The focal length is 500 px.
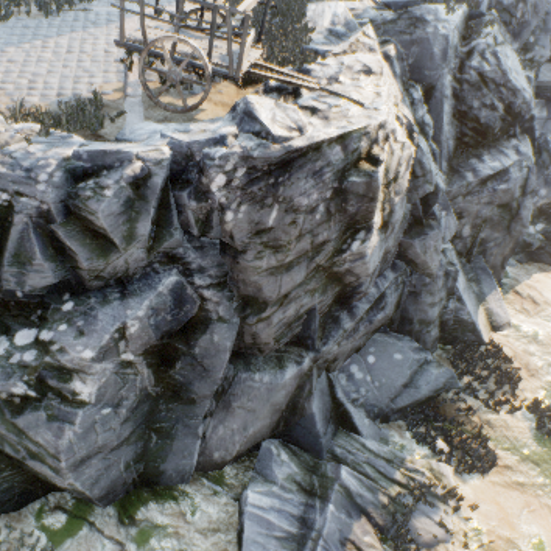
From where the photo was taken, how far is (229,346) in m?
8.62

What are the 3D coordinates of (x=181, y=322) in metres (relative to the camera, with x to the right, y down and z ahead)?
(-1.57, 0.77, 8.02)

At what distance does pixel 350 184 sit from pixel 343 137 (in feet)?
2.42

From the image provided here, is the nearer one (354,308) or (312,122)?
(312,122)

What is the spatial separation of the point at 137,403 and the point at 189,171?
411 centimetres

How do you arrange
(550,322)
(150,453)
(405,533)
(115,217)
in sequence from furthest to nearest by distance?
(550,322)
(405,533)
(150,453)
(115,217)

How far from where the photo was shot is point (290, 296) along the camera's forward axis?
28.8 ft

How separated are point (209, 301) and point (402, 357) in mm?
6690

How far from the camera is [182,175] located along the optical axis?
7036 millimetres

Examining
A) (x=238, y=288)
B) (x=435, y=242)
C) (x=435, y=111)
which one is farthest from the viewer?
(x=435, y=111)

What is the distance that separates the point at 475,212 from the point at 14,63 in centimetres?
1226

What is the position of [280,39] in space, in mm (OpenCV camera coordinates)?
(55, -4879, 10309)

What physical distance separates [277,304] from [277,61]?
4.76m

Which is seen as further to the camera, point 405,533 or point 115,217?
point 405,533

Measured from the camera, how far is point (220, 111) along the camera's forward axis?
320 inches

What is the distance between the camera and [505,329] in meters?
16.3

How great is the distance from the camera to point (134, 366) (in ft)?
25.5

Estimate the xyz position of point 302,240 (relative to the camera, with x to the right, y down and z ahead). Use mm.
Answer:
(379, -565, 8030)

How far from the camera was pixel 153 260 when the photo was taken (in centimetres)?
732

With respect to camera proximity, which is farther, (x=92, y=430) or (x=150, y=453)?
(x=150, y=453)

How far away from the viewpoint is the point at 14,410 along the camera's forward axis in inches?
285

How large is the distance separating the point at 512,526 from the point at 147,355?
8.97 m

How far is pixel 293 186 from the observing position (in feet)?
24.2
